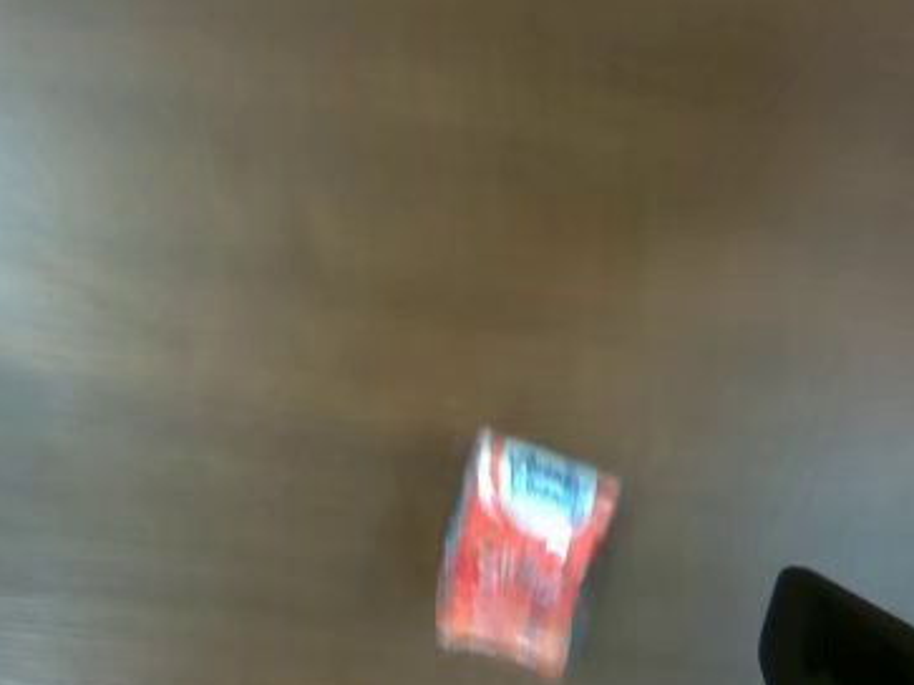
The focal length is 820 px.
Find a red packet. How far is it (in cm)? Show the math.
Location: (532, 525)
Edges: (449, 534), (584, 573)
Size in pixels = √((584 - 449)² + (573 - 534)²) = 141 px
Real size ≈ 4.9 cm
Depth = focal length · real size / size in pixels = 820 · 4.9 / 141 = 28.5 cm
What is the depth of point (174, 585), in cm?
30.9
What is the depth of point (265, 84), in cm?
31.0
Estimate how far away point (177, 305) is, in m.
0.309
